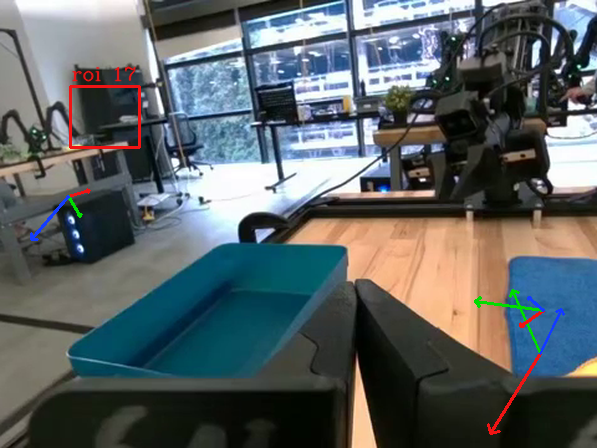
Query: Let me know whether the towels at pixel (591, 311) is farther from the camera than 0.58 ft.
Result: yep
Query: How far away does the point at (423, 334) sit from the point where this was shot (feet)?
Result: 0.2 ft
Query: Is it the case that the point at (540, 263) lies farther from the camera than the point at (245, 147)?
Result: nope
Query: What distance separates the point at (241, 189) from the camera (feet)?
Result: 14.0 ft
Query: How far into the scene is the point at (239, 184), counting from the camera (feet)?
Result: 14.6 ft
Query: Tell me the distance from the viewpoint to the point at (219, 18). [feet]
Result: 13.9 ft
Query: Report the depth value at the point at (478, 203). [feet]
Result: 2.3 ft
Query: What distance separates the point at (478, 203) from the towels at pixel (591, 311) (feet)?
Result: 1.1 ft
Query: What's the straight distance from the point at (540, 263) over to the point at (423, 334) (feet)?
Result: 1.7 ft
